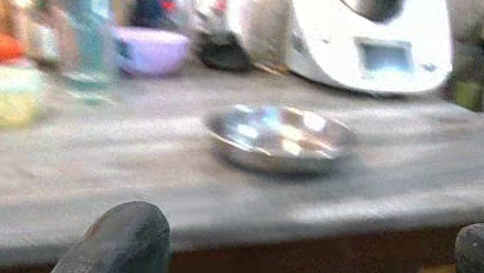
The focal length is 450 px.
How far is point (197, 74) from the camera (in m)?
0.782
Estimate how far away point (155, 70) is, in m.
0.719
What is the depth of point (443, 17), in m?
0.819
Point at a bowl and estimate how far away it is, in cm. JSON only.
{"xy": [267, 138], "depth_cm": 47.8}
